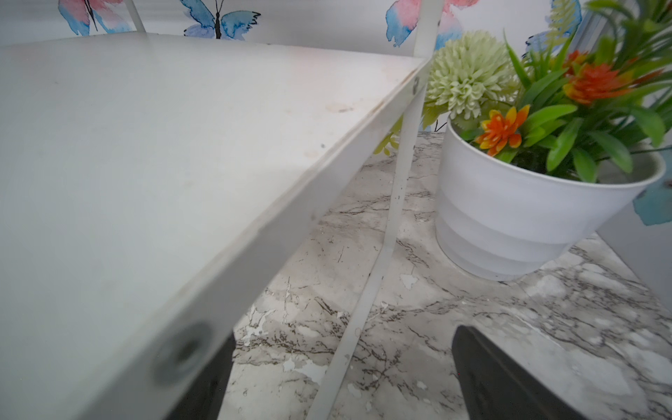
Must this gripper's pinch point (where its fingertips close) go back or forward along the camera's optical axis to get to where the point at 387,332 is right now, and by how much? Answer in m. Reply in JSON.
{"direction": "forward", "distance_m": 0.090}

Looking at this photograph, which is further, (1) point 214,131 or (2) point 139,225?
(1) point 214,131

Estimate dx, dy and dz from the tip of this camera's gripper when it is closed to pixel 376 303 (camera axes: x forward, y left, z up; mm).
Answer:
(108, -33, -26)

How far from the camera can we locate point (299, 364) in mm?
170

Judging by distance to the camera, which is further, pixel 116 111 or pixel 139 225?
pixel 116 111

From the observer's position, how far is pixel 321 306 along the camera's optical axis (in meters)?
0.201

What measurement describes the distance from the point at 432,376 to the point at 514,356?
6.5cm

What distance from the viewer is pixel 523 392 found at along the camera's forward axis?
0.066 m

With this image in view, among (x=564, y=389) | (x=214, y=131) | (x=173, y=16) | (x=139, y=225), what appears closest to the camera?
(x=139, y=225)

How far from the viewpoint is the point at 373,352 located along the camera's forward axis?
0.175 metres

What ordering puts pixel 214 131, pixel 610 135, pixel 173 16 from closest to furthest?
1. pixel 214 131
2. pixel 610 135
3. pixel 173 16

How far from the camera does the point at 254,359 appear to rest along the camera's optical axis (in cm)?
17.3

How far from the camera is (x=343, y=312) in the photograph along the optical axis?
0.648 ft

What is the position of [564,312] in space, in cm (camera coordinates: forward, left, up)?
(19.6, -19.0, -8.1)

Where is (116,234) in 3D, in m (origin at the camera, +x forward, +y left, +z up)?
(0.038, 0.036, -0.004)

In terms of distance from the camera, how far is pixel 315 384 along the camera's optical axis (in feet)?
0.531

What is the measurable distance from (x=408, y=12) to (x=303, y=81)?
35.2 cm

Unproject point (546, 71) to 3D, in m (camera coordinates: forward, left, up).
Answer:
(0.152, -0.136, 0.083)

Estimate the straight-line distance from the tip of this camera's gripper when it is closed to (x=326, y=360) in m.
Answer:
0.094

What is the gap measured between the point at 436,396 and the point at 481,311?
0.077 metres

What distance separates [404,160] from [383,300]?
0.113m

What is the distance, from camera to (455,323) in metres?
0.190

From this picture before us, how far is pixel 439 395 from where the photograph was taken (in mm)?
157

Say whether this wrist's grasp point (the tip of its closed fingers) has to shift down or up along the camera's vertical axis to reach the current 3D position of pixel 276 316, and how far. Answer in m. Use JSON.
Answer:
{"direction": "down", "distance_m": 0.033}

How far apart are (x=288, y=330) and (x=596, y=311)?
25.6 cm

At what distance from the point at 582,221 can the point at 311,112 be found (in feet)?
0.591

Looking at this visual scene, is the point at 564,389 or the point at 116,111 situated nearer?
the point at 116,111
